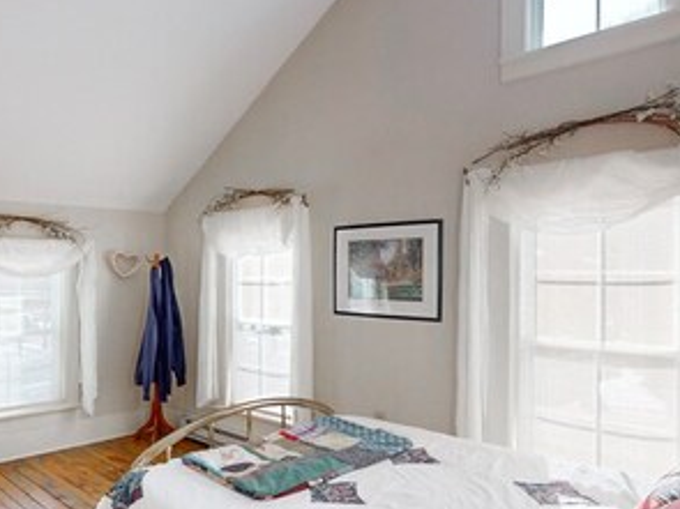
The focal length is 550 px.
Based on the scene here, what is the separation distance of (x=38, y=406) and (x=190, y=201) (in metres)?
2.22

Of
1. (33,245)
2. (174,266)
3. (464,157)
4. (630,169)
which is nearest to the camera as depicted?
(630,169)

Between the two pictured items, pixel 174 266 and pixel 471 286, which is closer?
pixel 471 286

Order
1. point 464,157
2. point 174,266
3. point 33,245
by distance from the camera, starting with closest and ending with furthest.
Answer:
point 464,157 → point 33,245 → point 174,266

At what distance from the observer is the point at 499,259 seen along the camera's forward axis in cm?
322

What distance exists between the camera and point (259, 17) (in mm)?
3763

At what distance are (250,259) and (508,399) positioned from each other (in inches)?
84.4

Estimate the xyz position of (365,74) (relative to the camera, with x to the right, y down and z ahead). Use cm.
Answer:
(11, -116, 381)

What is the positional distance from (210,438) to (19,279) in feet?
6.73

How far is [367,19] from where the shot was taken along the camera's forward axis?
381cm

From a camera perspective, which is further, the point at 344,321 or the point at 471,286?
the point at 344,321

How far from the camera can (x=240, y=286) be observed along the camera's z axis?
446 cm

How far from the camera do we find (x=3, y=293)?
391 cm

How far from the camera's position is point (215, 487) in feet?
6.50

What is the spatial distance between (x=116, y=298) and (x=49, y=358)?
0.80 m

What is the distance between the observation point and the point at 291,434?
270 cm

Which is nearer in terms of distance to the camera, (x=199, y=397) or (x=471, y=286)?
(x=471, y=286)

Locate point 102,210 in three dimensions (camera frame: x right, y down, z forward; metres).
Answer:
(-2.12, -0.39, 4.60)

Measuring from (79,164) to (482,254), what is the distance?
9.70 feet

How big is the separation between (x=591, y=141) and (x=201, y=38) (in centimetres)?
234

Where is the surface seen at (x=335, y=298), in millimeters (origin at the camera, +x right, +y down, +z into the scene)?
(-74, 306, 3882)

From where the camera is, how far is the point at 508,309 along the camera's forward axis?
10.4ft

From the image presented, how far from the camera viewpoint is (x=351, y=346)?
3798mm
